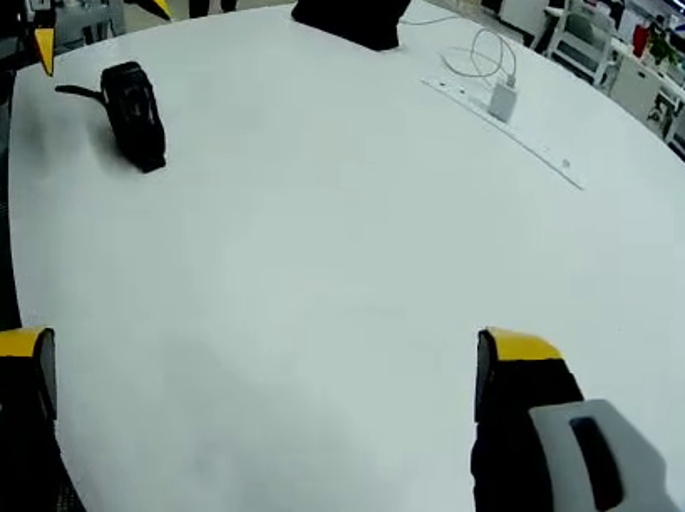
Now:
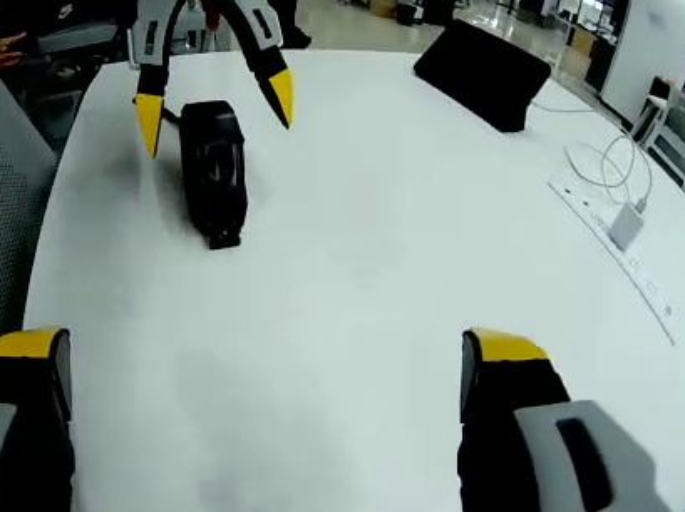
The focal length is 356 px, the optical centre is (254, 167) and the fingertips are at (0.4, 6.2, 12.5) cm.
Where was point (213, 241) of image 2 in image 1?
[144, 167]
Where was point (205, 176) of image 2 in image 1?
[128, 114]
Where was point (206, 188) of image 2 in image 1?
[131, 124]
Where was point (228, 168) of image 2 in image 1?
[144, 105]
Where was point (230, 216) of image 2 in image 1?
[154, 146]
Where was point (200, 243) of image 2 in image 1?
[134, 172]
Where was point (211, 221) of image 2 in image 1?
[140, 152]
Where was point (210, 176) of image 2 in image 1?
[132, 113]
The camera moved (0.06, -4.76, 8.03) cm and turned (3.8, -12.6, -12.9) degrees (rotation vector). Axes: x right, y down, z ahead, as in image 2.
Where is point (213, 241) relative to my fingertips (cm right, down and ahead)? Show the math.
Match in image 1: (144, 167)
Lens distortion: small
Corrected for the turn = (144, 167) rotated by (-3.8, 12.6, 12.9) degrees = (225, 175)
Parallax in y = 175 − 241 = -66 px
Pixels from centre = 175 − 167 = 8 px
Depth = (focal length × move down − pixels from centre × move ahead) ÷ parallax = (356 × (-4.76) − 8 × 8.03) ÷ (-66) = (-1694.56 − 64.24) ÷ (-66) = -1758.8 ÷ (-66) = 26.6 cm
Right of the camera ≈ -3.2 cm
Down from the camera ≈ 5.6 cm
From the fingertips = (right, down, depth) − fingertips = (-3.2, 5.6, 26.6) − (0.4, 6.2, 12.5) = (-3.6, -0.6, 14.1) cm
If I closed now, would that point be between the fingertips? no
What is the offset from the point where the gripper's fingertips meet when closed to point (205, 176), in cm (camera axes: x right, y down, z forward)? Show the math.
Match in image 1: (128, 114)
Lens distortion: too large to triangulate
Estimated depth ≈ 25.3 cm
Right of the camera = (x − centre x) × depth ÷ focal length = (205 − 254) × 25.3 ÷ 356 = -3.5 cm
Down from the camera = (y − centre y) × depth ÷ focal length = (176 − 167) × 25.3 ÷ 356 = 0.6 cm
From the fingertips = (right, down, depth) − fingertips = (-3.5, 0.6, 25.3) − (0.4, 6.2, 12.5) = (-3.9, -5.6, 12.8) cm
If I closed now, would that point be between the fingertips? no
